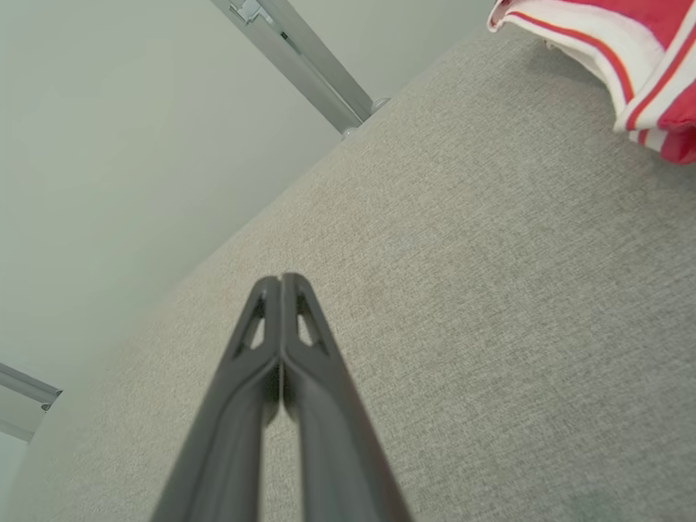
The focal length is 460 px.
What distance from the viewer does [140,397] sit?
1.324 ft

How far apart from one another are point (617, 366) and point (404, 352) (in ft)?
0.293

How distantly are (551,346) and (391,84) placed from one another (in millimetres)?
630

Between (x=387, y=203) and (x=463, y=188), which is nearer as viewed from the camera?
(x=463, y=188)

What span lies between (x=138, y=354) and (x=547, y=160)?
422 millimetres

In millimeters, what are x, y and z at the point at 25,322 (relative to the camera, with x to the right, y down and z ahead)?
(-724, 142, 916)

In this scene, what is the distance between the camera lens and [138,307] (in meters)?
0.941

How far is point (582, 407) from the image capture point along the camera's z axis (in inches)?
7.09

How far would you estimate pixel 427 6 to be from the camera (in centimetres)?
68.2

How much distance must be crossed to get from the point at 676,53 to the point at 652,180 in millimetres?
54

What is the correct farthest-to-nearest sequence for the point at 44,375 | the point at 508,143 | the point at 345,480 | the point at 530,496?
the point at 44,375, the point at 508,143, the point at 530,496, the point at 345,480

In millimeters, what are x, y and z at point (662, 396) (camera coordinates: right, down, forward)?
(103, 45, 168)

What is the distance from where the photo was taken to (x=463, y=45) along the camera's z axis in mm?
401

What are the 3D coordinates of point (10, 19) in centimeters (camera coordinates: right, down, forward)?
(-49.0, -35.6, 57.3)

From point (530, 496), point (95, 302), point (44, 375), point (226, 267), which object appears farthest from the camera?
point (44, 375)

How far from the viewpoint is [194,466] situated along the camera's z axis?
2.31 inches

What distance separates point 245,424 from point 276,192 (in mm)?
778

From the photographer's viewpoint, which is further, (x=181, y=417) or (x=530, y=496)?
(x=181, y=417)

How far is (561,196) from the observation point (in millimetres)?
234

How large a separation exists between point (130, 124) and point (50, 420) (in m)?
0.475

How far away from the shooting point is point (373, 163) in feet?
1.208

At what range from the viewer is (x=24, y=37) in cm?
59.2

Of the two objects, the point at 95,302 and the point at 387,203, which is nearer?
the point at 387,203
